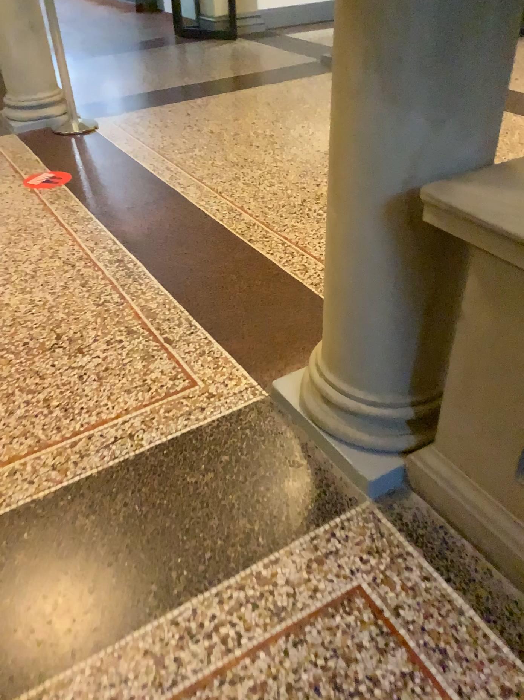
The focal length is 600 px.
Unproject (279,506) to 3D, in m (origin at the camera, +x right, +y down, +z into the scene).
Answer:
(0.05, 0.45, 1.71)

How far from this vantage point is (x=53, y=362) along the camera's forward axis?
2.27m

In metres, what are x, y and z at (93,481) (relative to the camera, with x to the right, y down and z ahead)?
(-0.51, 0.39, 1.80)

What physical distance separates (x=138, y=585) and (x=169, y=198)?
8.24 ft

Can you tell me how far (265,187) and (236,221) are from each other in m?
0.49

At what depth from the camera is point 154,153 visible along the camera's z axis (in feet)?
13.8

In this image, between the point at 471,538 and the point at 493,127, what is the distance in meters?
1.00

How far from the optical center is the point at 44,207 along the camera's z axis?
3501mm

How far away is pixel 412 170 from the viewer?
51.2 inches

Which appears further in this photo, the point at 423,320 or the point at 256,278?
the point at 256,278

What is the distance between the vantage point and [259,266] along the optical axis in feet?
9.26

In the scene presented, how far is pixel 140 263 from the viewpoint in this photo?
9.47 ft

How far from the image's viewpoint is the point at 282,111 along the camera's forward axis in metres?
4.81

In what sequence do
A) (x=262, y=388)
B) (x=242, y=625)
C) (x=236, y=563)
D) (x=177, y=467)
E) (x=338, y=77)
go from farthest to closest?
(x=262, y=388) > (x=177, y=467) > (x=236, y=563) > (x=242, y=625) > (x=338, y=77)

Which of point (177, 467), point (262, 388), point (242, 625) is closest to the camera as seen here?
point (242, 625)

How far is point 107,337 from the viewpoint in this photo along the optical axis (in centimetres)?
240

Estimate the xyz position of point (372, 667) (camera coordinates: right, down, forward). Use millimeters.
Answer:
(247, 710, 1344)

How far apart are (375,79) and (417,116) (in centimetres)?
12

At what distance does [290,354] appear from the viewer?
7.40 ft

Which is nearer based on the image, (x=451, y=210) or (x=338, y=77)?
(x=451, y=210)

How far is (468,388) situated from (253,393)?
2.71 ft

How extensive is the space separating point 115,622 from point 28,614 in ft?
0.73

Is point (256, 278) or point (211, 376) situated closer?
point (211, 376)
